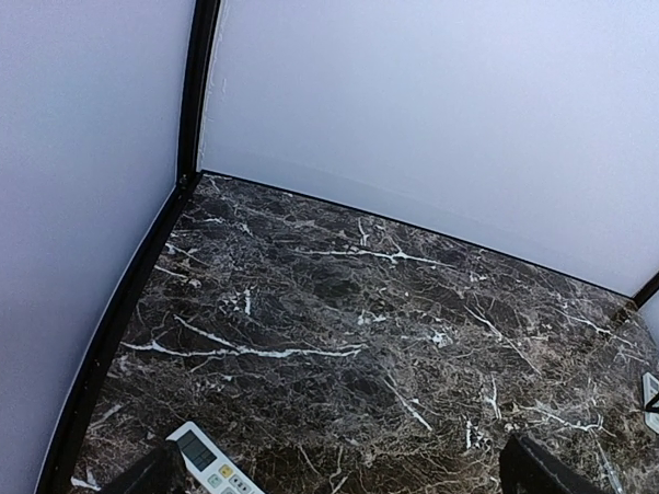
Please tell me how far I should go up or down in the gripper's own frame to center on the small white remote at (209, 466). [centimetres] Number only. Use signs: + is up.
-19.7

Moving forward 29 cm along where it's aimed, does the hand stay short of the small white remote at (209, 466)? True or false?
false

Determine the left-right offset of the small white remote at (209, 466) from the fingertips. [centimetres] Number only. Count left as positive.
11.7

